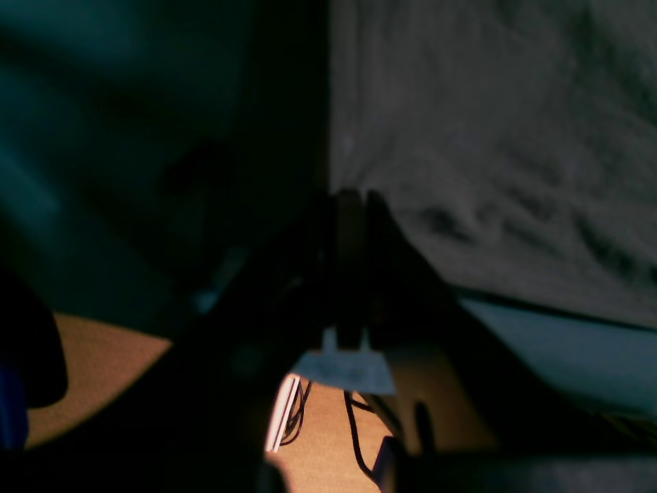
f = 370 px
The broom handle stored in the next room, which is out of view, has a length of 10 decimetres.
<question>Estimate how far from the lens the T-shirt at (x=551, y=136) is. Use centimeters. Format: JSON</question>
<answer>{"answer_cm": 15.6}</answer>
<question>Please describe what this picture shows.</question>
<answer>A dark, blurry gripper is positioned over a piece of grey fabric on a teal-blue surface, with a tan floor and dark cables visible below.</answer>
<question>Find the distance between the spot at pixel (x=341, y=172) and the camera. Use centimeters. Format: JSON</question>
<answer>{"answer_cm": 13.3}</answer>
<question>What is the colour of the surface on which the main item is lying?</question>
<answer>Dark teal or blue</answer>
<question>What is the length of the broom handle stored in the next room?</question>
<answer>The broom handle is 10 decimetres long.</answer>
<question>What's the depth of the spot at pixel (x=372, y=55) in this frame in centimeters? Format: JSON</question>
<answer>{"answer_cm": 13.2}</answer>
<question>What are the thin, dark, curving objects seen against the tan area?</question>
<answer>Cables or cords</answer>
